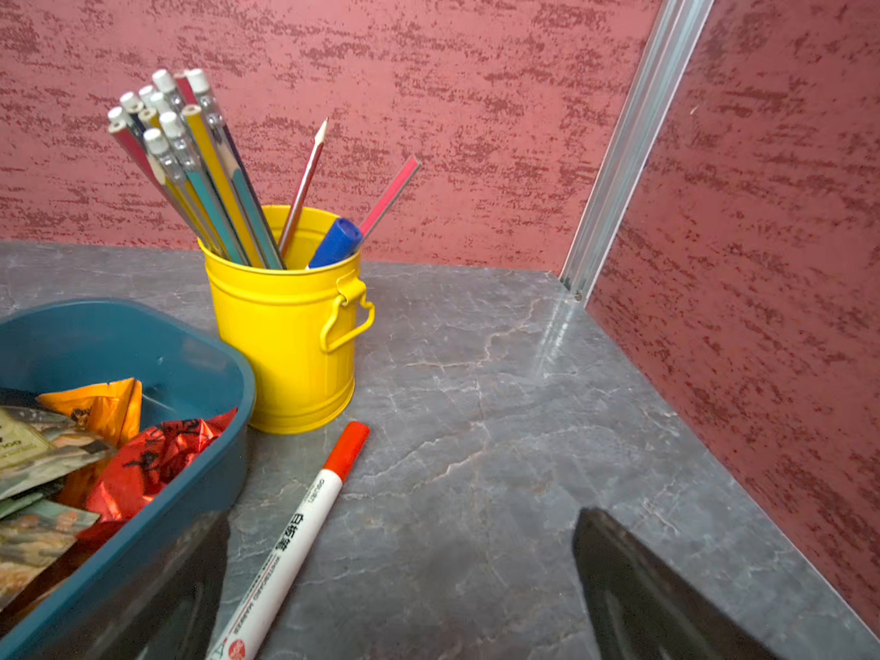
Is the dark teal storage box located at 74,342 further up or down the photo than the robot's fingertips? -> The dark teal storage box located at 74,342 is further up in the photo.
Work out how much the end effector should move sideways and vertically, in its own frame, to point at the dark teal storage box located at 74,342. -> Move the gripper 20.4 cm left and 2.7 cm down.
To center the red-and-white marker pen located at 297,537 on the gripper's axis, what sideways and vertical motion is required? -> You'd move 5.0 cm left and 8.3 cm down.
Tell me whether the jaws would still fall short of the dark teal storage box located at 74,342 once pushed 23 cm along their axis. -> No
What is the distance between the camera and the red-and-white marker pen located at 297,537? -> Roughly 18.4 cm from the viewpoint.
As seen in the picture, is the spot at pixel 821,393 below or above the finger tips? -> The spot at pixel 821,393 appears above the finger tips in the picture.
